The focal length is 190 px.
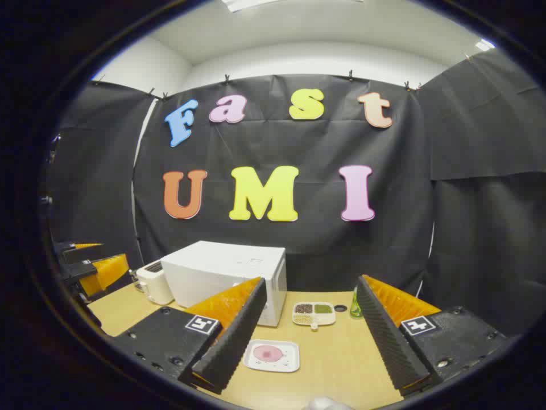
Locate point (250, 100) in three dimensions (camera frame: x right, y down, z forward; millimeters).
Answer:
(-167, -700, 915)

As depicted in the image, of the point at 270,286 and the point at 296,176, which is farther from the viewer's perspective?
the point at 296,176

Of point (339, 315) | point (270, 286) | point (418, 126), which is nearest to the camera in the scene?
point (270, 286)

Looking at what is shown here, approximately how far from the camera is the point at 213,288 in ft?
1.628

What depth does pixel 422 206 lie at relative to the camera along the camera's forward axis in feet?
2.311

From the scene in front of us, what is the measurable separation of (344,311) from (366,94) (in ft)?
4.173

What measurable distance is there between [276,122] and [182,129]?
1.822ft

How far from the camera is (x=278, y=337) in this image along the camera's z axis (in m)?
0.436

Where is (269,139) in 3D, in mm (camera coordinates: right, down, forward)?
(-31, -389, 908)

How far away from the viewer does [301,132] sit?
871 mm

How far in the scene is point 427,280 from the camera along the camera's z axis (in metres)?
0.643

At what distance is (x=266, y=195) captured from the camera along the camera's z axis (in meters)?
0.917

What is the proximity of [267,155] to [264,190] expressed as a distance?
0.206 metres

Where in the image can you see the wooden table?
(334, 347)

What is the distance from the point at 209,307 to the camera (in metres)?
0.094

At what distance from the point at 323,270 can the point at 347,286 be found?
17.0 centimetres

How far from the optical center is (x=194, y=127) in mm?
899

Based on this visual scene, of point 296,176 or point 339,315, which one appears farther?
point 296,176
